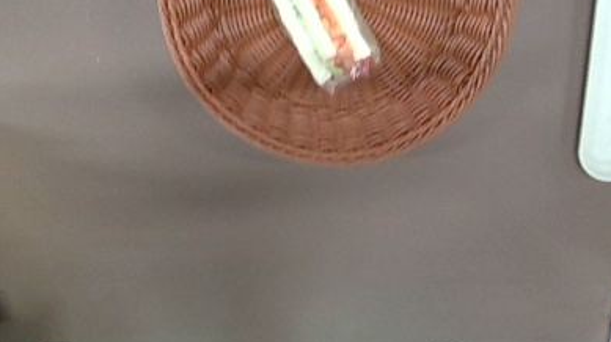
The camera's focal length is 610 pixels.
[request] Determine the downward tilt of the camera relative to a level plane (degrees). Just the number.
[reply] 68
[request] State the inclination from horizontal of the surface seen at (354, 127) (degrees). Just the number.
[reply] 52
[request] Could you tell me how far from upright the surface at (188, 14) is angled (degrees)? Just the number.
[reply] 29
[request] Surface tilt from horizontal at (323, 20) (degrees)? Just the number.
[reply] 41
